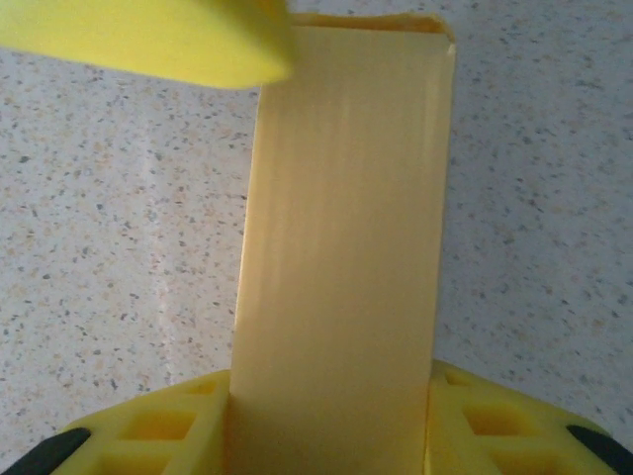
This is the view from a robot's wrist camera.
1. Pixel (169, 332) vs the paper box at (342, 247): is the first one nearer the camera?
No
2. Depth to pixel (298, 418), please.
7.7 cm
3. Pixel (274, 289): less than 4 cm from camera?
No
4. Length of the straight line joining the paper box at (342, 247) and pixel (169, 332)?
14.3 cm
5. Between pixel (439, 111) and pixel (33, 88), which is further from where the shot was taken?
Pixel (33, 88)
